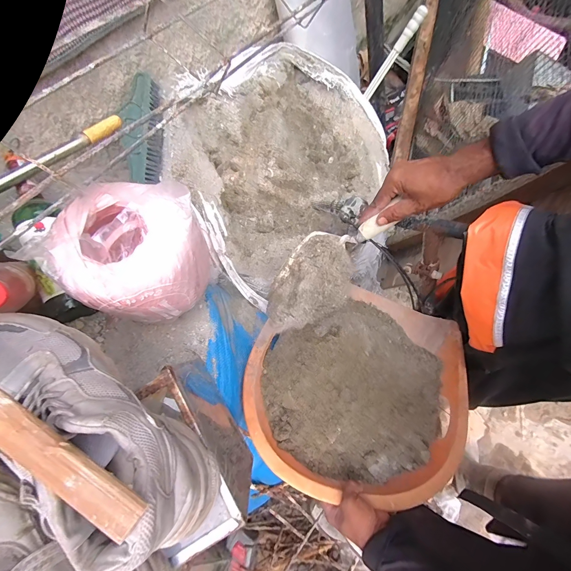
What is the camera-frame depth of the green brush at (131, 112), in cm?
55.9
